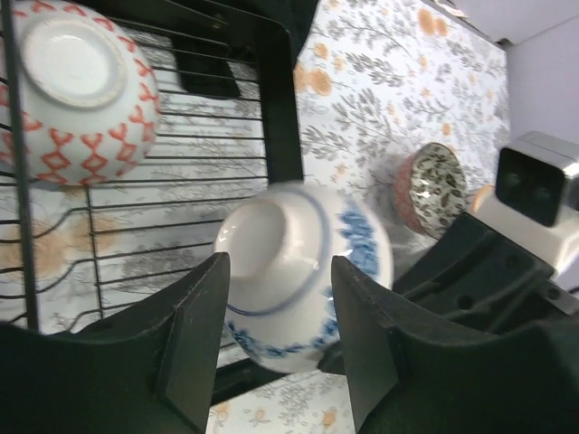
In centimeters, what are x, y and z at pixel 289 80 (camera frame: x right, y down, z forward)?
(0.6, -11.5, 29.2)

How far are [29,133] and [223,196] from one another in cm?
16.0

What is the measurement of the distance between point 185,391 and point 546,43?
0.847 m

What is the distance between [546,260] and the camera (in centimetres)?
18.7

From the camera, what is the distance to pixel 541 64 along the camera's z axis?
655mm

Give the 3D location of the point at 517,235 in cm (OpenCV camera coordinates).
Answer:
(13.1, 0.9, 19.5)

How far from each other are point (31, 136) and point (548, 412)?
236 millimetres

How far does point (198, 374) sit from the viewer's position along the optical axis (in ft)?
0.324

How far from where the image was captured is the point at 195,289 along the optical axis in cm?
10.3

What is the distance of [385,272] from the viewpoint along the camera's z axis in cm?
17.9

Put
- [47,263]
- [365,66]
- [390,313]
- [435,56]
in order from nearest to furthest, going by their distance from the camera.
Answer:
[390,313] → [47,263] → [365,66] → [435,56]

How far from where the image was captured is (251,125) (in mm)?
345

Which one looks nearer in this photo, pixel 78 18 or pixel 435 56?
pixel 78 18

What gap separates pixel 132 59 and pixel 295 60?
185 millimetres

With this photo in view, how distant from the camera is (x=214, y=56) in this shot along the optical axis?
30.4cm

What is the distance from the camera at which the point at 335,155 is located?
1.327 ft

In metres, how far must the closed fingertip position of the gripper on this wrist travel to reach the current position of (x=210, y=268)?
0.035

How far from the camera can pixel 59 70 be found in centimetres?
18.6

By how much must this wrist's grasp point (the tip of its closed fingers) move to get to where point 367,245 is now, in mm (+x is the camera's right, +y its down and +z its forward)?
(42, -6, 22)

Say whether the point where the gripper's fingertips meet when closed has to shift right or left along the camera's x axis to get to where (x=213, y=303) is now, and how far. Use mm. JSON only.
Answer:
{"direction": "left", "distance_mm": 21}

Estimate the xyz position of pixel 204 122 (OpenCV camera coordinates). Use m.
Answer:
(-0.070, -0.088, 0.317)

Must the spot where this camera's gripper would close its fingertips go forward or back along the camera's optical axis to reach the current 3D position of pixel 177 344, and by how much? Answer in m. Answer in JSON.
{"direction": "back", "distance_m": 0.070}

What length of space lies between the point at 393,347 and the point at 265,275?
0.110m

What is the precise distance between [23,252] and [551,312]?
26.3 centimetres

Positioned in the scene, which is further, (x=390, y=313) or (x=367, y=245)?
(x=367, y=245)

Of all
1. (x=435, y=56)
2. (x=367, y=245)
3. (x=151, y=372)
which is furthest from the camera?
(x=435, y=56)

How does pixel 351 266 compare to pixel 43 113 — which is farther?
pixel 43 113
